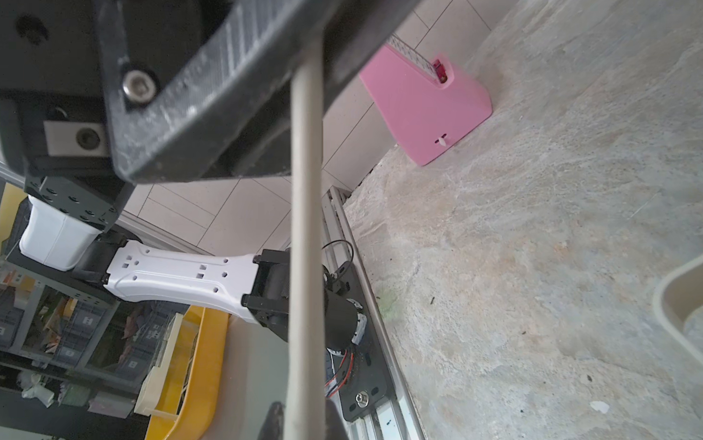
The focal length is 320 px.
The estimated depth of point <142, 91> from the camera is 0.073 m.
Along the camera's viewing axis, point <31, 236> is 0.249 m out.
The distance of point <31, 236> from point <448, 183> is about 0.454 m.
Out of point <222, 423> and point <448, 183>, closest to the camera is point <448, 183>.
The depth of point <485, 434> is 0.276 m.
